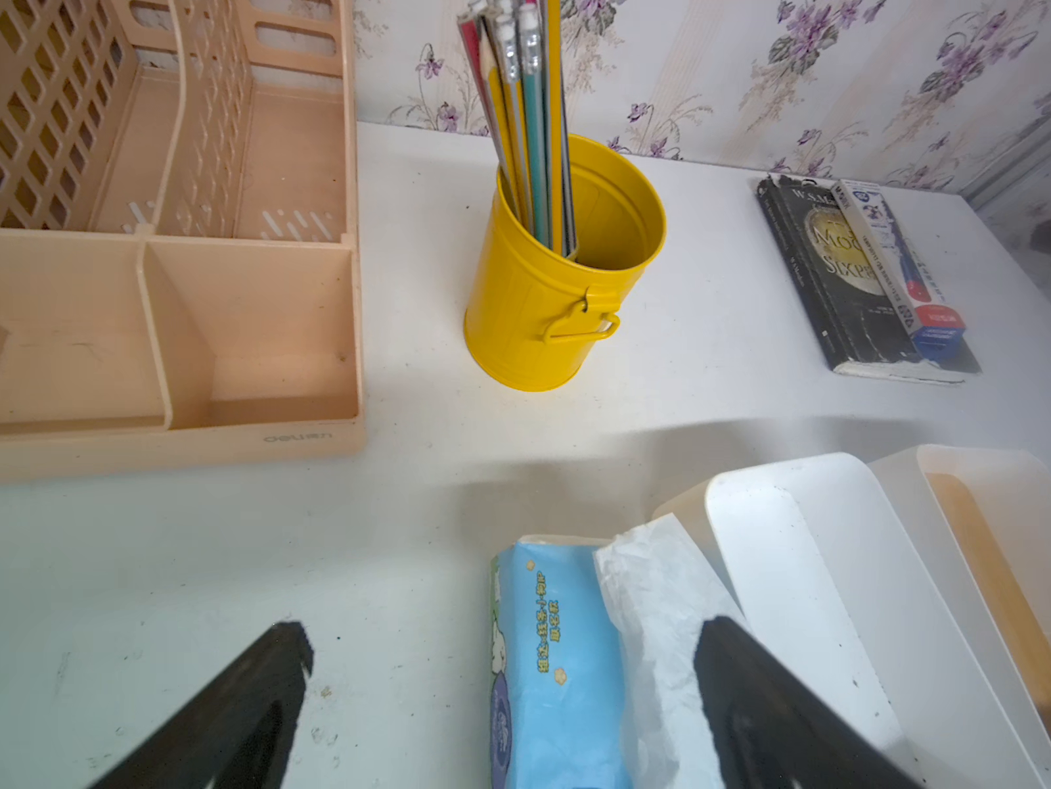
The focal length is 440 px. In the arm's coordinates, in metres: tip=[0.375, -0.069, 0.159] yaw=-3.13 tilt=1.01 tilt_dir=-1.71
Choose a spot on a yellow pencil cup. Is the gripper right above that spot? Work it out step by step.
Yellow pencil cup: pixel (546, 302)
Where the gripper would land: (438, 654)
Error right in the picture: about 0.037 m
Error up in the picture: about 0.146 m
Picture right, in the arm's axes = (cos(yaw), sin(yaw)) = (cos(-3.13), sin(-3.13)) = (-1.000, -0.012)
Picture up, in the arm's axes = (-sin(yaw), cos(yaw)) = (0.012, -1.000)
Move = error right * picture right + error up * picture up = 0.037 * (-1.000, -0.012) + 0.146 * (0.012, -1.000) = (-0.035, -0.146) m
New position = tip + move = (0.375, -0.069) + (-0.035, -0.146) = (0.340, -0.215) m
Length of the move = sqrt((-0.035)^2 + (-0.146)^2) = 0.150 m
Lined up (within 0.02 m)? 0.150 >= 0.02, so no
